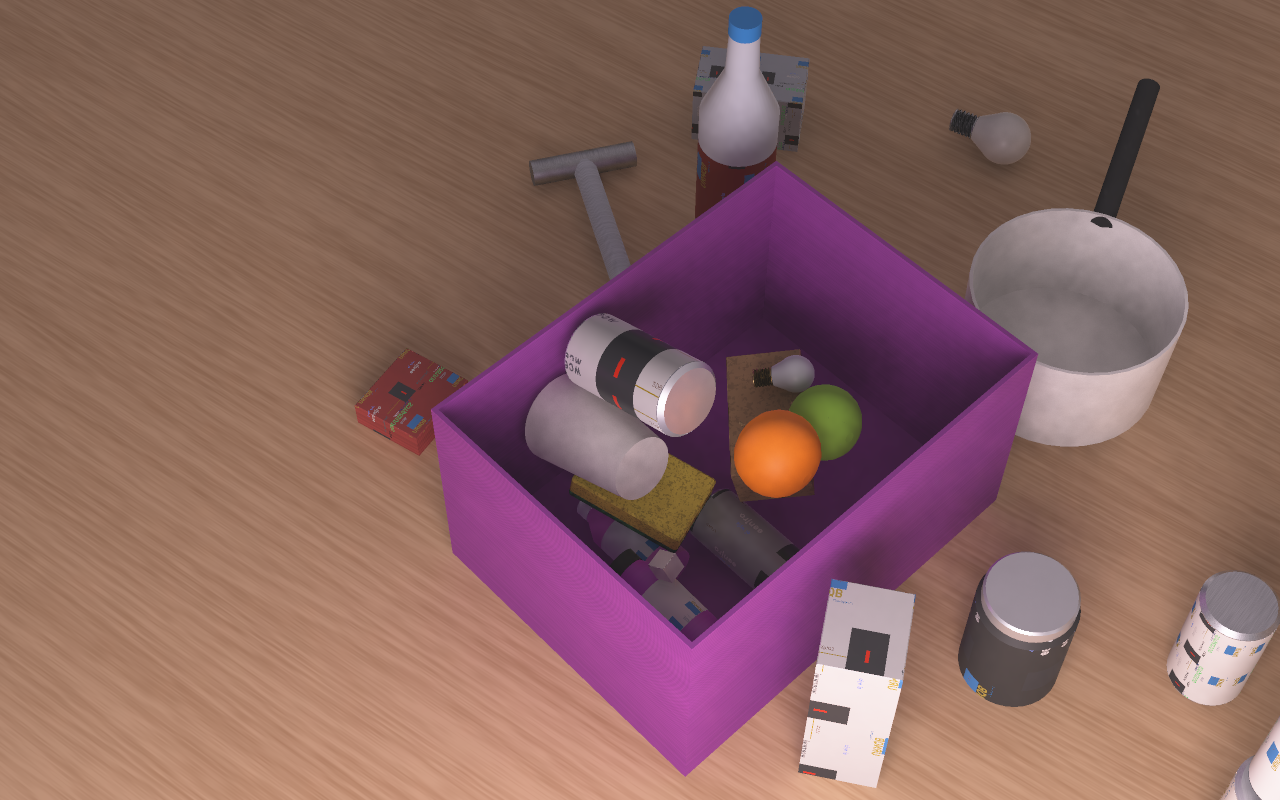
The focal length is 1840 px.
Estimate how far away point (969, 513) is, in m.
1.66
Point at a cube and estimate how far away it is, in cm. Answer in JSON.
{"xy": [666, 566], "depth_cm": 153.2}
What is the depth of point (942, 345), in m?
1.60
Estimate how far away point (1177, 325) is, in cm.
169.9
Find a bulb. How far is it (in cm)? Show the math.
Position in the image: (994, 134)
Edges: (961, 134), (1030, 140)
Apparent span = sqrt((1030 - 961)^2 + (140 - 134)^2) = 69 px
Real span: about 7.2 cm
Distance from the camera = focal length * real span / apparent span = 1840 * 7.2 / 69 = 192.0 cm
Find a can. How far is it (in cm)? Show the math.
Position in the image: (1223, 637)
Edges: (1187, 617), (1259, 658)
Apparent span = sqrt((1259 - 1187)^2 + (658 - 617)^2) = 83 px
Real span: about 6.5 cm
Distance from the camera = focal length * real span / apparent span = 1840 * 6.5 / 83 = 144.1 cm
